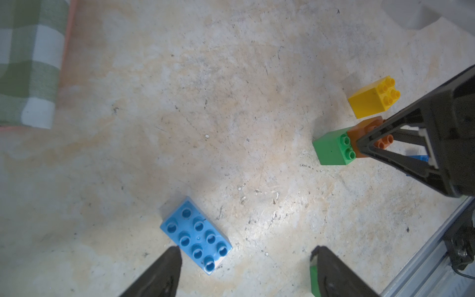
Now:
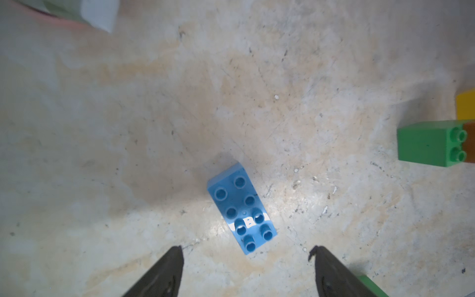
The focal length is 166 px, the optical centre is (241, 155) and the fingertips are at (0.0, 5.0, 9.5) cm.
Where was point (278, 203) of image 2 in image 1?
[232, 220]
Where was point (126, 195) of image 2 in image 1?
[88, 255]
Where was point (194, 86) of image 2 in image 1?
[134, 145]
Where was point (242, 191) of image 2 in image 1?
[191, 220]
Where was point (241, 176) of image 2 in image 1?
[186, 208]
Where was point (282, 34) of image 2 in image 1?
[199, 89]
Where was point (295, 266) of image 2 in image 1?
[263, 272]
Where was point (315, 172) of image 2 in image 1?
[256, 186]
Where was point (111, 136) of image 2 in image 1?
[66, 206]
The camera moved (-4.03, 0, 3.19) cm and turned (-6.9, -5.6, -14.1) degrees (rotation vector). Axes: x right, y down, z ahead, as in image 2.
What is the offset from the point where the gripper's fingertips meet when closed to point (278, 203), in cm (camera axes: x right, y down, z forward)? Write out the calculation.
Same point in image 1: (232, 220)
Lens distortion: small
Corrected for the turn = (232, 220) rotated by (6.9, 5.6, 14.1) degrees = (236, 196)
Shift in x = 236 − 278 = -42 px
Pixels from centre = 236 − 241 = -5 px
Depth = (focal length × move right − pixels from centre × move ahead) ÷ shift = (166 × (-4.03) − (-5) × 3.19) ÷ (-42) = (-668.98 − (-15.95)) ÷ (-42) = -653.03 ÷ (-42) = 15.5 cm
Right of the camera ≈ 3.4 cm
Down from the camera ≈ 4.2 cm
Offset = (right, down, depth) − fingertips = (3.4, 4.2, 15.5) − (0.0, 5.0, 9.5) = (3.4, -0.8, 6.0) cm
Would the fingertips close on that exact spot? no
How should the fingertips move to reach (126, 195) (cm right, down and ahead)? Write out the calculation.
Same point in image 1: (88, 255)
Lens distortion: small
Corrected for the turn = (88, 255) rotated by (6.9, 5.6, 14.1) degrees = (107, 190)
Shift in x = 107 − 126 = -19 px
Pixels from centre = 107 − 241 = -134 px
Depth = (focal length × move right − pixels from centre × move ahead) ÷ shift = (166 × (-4.03) − (-134) × 3.19) ÷ (-19) = (-668.98 − (-427.46)) ÷ (-19) = -241.52 ÷ (-19) = 12.7 cm
Right of the camera ≈ -8.9 cm
Down from the camera ≈ 2.9 cm
Offset = (right, down, depth) − fingertips = (-8.9, 2.9, 12.7) − (0.0, 5.0, 9.5) = (-8.9, -2.1, 3.2) cm
Would the fingertips close on that exact spot? no
